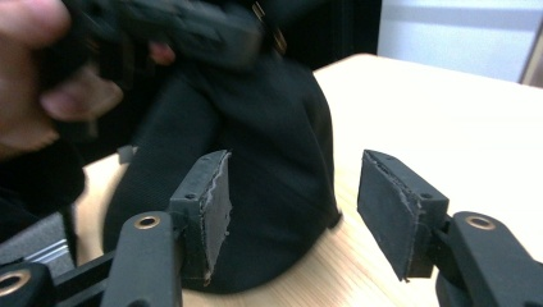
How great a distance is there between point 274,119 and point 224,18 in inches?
2.27

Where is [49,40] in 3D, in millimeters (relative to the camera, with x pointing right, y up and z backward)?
(-106, 54, -132)

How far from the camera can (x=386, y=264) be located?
22.0 cm

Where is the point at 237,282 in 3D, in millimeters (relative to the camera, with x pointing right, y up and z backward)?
(-23, -88, -190)

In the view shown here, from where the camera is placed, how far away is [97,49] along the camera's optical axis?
0.14 metres

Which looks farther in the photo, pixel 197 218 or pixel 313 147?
pixel 313 147

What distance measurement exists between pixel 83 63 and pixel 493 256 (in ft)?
0.64

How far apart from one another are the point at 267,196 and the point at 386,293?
0.386ft

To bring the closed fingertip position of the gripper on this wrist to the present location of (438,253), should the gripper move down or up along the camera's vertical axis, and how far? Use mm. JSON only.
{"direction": "down", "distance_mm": 19}

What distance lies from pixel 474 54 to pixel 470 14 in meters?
0.16

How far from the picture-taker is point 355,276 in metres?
0.22

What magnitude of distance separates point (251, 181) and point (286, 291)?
102 mm

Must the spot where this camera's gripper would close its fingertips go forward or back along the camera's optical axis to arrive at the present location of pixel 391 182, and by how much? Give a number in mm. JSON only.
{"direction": "back", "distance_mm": 31}

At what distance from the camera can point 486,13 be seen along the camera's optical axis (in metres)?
1.12

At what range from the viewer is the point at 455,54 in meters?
1.26

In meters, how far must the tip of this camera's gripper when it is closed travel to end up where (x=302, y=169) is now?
0.06

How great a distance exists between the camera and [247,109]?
0.16 m

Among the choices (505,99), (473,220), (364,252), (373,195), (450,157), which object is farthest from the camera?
(505,99)

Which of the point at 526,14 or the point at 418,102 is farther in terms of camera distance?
the point at 526,14

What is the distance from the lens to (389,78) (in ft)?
1.63

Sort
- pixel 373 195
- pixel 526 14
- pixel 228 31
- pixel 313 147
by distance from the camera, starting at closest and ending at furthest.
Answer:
pixel 373 195, pixel 228 31, pixel 313 147, pixel 526 14

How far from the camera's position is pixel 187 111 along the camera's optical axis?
0.510ft

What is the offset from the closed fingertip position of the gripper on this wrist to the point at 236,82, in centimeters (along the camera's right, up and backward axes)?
(-2.8, 4.5, -4.1)

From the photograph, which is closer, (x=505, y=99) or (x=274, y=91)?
(x=274, y=91)

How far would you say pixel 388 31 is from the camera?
57.80 inches

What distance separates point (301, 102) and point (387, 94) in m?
0.34

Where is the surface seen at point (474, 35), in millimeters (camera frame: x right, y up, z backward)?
(865, 503, -1174)
